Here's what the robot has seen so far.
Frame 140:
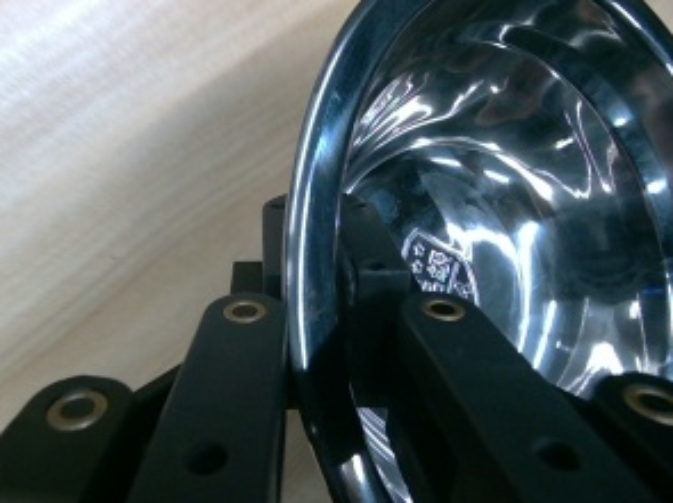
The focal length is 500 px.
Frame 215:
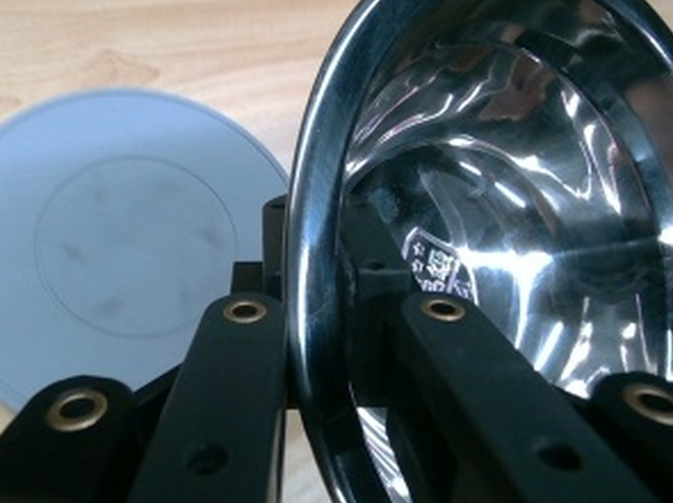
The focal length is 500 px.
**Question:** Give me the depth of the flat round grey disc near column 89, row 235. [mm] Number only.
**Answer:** 200

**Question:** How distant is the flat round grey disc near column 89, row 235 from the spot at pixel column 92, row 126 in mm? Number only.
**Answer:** 54

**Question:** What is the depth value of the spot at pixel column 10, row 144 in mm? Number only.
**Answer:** 199

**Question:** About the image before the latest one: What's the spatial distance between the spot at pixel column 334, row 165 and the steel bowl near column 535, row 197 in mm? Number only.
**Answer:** 104

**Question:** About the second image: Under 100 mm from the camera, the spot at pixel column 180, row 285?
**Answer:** no

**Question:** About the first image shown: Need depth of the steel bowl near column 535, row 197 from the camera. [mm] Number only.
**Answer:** 168

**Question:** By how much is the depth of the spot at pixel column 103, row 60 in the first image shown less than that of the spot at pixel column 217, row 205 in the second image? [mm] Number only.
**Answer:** 105

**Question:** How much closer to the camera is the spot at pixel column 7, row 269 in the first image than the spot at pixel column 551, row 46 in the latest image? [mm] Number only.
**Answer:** 45

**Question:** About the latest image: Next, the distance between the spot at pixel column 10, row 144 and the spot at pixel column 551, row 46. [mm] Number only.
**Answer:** 208

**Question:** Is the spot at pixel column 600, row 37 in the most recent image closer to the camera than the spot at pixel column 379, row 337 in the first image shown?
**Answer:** no

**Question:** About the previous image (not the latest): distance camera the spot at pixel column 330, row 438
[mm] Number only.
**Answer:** 81

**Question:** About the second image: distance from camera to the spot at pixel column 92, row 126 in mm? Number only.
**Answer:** 216

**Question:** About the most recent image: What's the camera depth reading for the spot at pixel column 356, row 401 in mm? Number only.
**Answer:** 87

